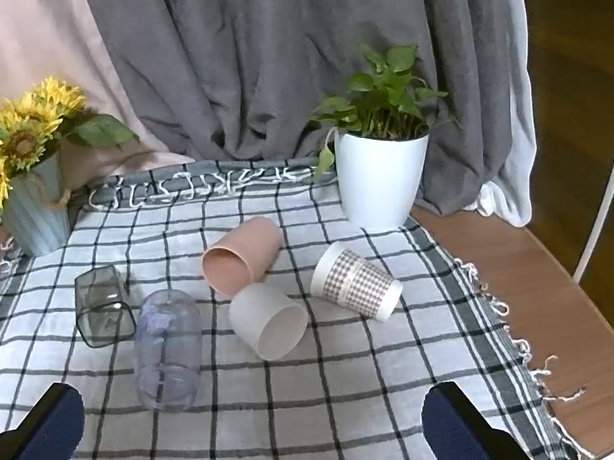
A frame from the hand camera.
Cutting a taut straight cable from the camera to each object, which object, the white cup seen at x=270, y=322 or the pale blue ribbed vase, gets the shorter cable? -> The white cup.
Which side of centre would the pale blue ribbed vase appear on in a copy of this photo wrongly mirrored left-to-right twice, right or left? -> Left.
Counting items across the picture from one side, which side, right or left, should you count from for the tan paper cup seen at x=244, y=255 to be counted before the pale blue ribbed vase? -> Right.
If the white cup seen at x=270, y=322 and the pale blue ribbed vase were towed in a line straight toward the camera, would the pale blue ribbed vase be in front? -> No.
